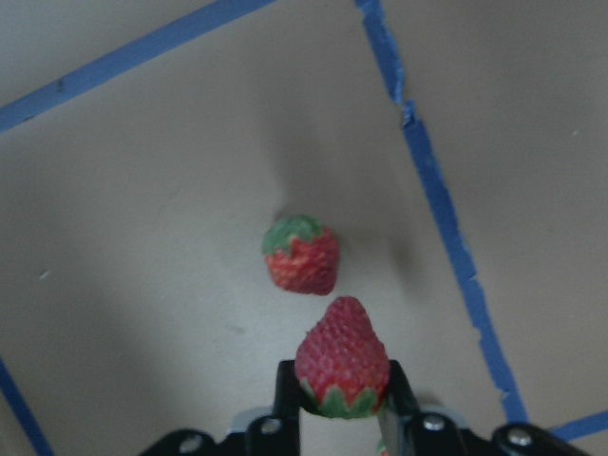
> Tell me how wide the strawberry near (343, 366) is. I need it in cm. Use a full sentence.
The width of the strawberry near (343, 366) is 2.8 cm.
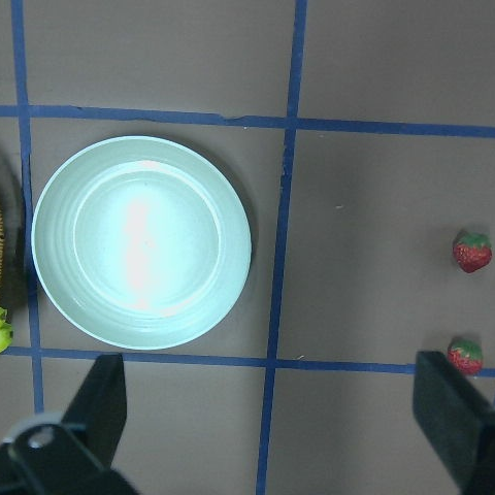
> Tell me how wide the plate is. I need it in cm. Use a full sentence.
The width of the plate is 19.6 cm.
